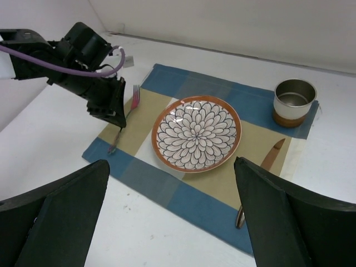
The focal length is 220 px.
### Tell me which way, left or right, the TCP should go for the plate at (196, 133).
right

### Along the line the hand is pointing, how far ahead of the fingertips does the plate at (196, 133) lie, in mm? Roughly is fine.
roughly 257 millimeters

